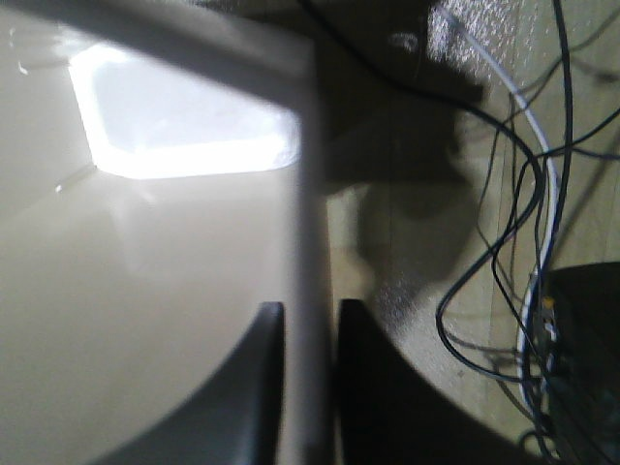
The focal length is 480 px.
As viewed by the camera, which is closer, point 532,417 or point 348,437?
point 348,437

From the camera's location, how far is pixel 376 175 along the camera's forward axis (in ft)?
1.956

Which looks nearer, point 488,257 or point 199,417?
point 199,417

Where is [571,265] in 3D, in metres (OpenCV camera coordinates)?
(0.332, 0.064, 0.619)

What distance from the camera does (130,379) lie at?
273 mm

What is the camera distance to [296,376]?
0.117 m

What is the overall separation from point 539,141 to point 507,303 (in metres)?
0.221

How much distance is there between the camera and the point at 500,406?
750mm

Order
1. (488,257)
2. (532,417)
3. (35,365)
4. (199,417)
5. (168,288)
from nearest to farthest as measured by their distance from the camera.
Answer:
(199,417) → (35,365) → (168,288) → (488,257) → (532,417)

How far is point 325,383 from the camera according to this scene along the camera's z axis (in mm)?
105

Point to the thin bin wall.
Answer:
[306,193]

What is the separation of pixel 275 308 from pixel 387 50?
48.2 centimetres

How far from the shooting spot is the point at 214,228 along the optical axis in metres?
0.440

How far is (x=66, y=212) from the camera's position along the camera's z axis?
0.469 m

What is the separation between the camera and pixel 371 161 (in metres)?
0.590

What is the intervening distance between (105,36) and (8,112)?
33.8 cm

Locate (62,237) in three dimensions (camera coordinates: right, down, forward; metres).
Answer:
(-0.219, 0.019, 0.424)

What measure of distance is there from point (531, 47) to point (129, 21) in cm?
49.7
